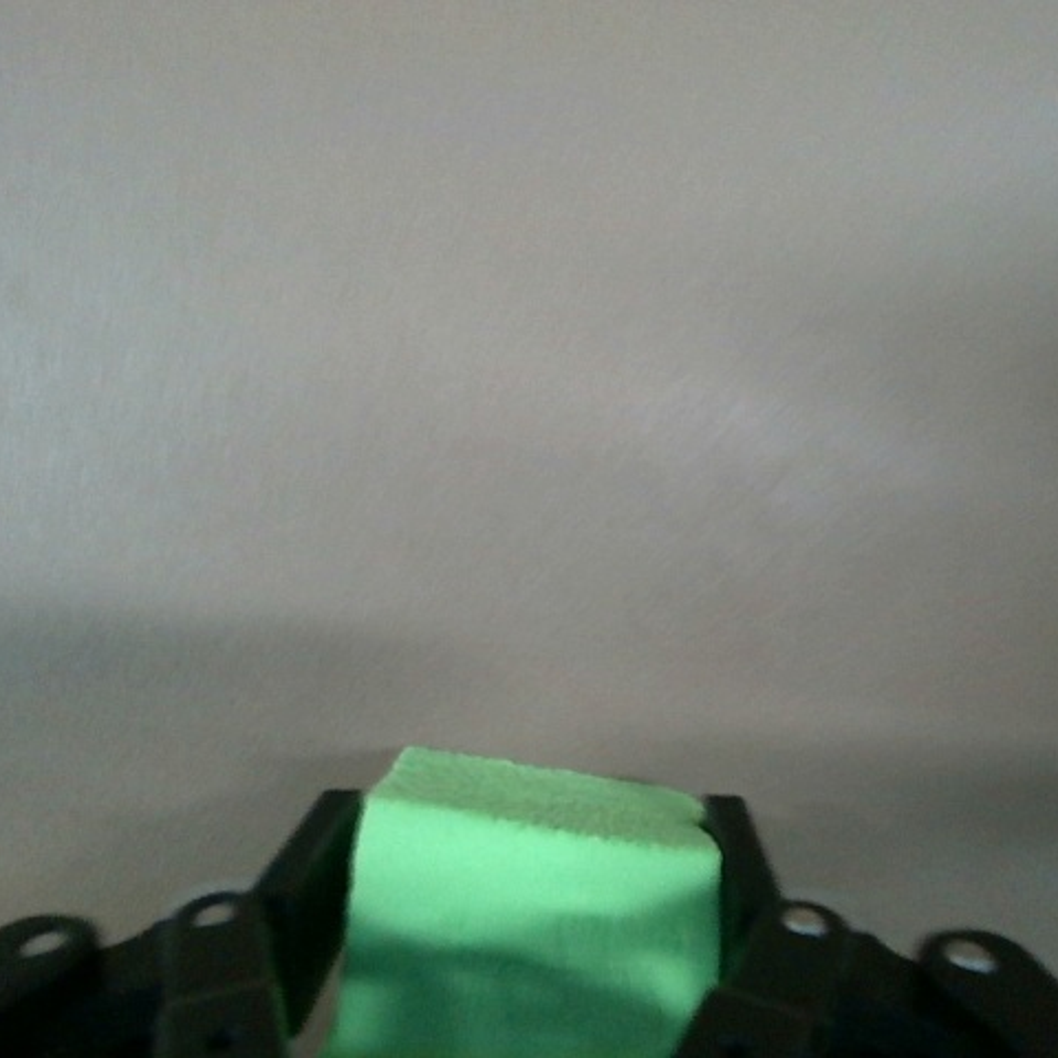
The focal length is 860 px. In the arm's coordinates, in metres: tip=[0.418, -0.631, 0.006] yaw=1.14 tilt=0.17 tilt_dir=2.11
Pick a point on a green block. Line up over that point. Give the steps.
Green block: pixel (536, 904)
Going straight down, the gripper lands at: (530, 861)
Offset right in the picture ≈ 0.000 m
Offset up in the picture ≈ 0.007 m (measured in the arm's xy plane; from this camera angle, the point appears below the landing spot)
Picture right, in the arm's axes = (cos(yaw), sin(yaw)) = (cos(1.14), sin(1.14)) = (0.418, 0.909)
Picture up, in the arm's axes = (-sin(yaw), cos(yaw)) = (-0.909, 0.418)
Move = offset right × picture right + offset up × picture up = 0.000 × (0.418, 0.909) + 0.007 × (-0.909, 0.418) = (-0.006, 0.003) m
New position = tip + move = (0.418, -0.631) + (-0.006, 0.003) = (0.412, -0.628) m
Distance to move = √((-0.006)² + 0.003²) = 0.007 m
Lined up before the move (within 0.02 m)? 0.007 < 0.02, so yes
